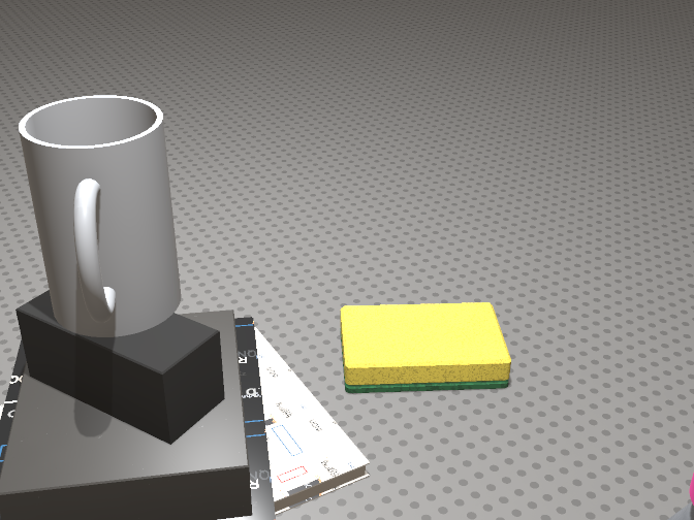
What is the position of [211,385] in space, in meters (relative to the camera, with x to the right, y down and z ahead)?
(-0.074, 0.068, 0.499)

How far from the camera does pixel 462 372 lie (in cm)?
60.6

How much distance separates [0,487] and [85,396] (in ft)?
0.226

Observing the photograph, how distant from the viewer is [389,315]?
2.127 ft

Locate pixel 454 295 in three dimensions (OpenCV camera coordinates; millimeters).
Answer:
(85, 28, 715)

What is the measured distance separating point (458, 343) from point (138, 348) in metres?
0.233

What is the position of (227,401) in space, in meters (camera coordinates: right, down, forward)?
(-0.067, 0.080, 0.514)

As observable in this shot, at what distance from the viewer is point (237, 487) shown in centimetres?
47.7

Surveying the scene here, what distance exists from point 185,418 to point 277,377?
0.127 meters

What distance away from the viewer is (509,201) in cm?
85.4

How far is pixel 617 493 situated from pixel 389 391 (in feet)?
0.524

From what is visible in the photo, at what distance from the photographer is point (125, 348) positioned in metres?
0.476

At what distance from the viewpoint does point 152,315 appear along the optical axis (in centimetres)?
48.9

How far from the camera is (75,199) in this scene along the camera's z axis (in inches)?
16.56

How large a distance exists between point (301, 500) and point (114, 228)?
192 mm

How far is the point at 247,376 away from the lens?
59.3 centimetres

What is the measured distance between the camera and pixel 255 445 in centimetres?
53.7
